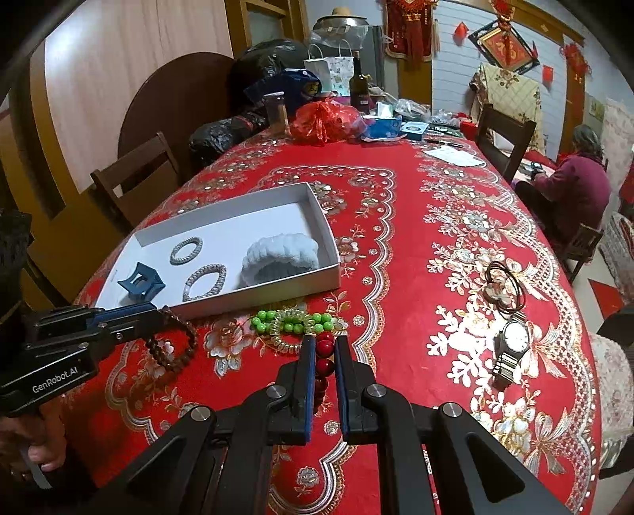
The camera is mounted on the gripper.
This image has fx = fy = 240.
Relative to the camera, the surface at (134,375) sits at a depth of 0.203m.
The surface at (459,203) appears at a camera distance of 0.359m.
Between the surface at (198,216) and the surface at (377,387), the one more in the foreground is the surface at (377,387).
